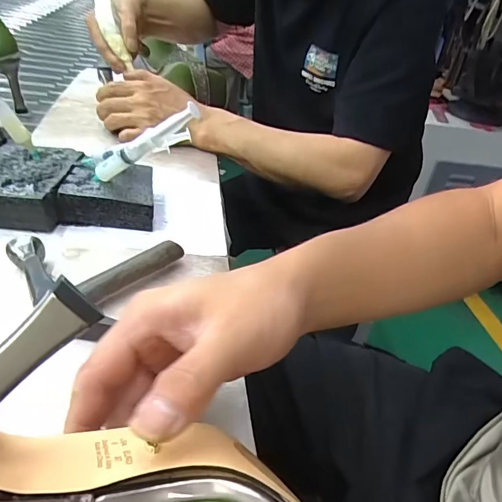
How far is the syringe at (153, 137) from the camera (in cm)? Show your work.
Edge pixels: (95, 174), (200, 112)
Actual size ≈ 11.7 cm
Size in pixels = √((200 − 95)² + (174 − 112)²) = 122 px
Focal length ≈ 410 px
Distance = focal length × actual size / size in pixels = 410 × 11.7 / 122 = 39.3 cm
